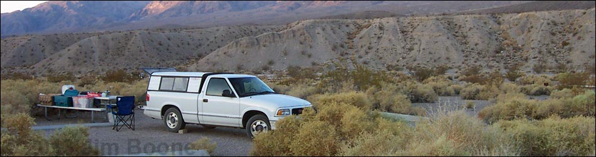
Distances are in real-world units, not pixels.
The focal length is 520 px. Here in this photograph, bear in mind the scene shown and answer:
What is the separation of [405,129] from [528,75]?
1493 inches

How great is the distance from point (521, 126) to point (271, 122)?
16.8 ft

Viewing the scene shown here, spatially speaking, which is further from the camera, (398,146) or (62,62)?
(62,62)

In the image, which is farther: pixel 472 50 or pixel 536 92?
pixel 472 50

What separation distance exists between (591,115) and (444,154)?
11698 millimetres

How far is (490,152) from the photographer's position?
27.8 ft

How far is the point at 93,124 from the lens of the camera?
46.9ft

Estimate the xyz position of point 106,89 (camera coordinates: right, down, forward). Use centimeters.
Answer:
(-859, 49, 2348)

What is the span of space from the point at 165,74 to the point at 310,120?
5077 millimetres

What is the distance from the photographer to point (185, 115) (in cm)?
1293

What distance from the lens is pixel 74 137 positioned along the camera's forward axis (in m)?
8.73

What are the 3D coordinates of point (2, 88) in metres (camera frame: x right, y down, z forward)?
(-4.57, 0.16, 8.12)

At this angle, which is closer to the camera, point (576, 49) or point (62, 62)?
point (576, 49)

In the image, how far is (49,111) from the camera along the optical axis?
672 inches

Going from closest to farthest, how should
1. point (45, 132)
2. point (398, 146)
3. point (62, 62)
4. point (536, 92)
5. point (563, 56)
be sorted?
point (398, 146) < point (45, 132) < point (536, 92) < point (563, 56) < point (62, 62)

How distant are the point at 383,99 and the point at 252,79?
325 inches

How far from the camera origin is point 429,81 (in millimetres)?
35156

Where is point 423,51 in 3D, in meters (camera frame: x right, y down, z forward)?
(15.56, -3.38, 64.81)

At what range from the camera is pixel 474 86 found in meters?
29.3

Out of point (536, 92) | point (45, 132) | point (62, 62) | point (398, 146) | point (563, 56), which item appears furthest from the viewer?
point (62, 62)

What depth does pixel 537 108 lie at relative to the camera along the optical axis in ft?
58.3

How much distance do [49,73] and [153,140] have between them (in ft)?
198

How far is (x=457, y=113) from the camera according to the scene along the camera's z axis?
9273 millimetres
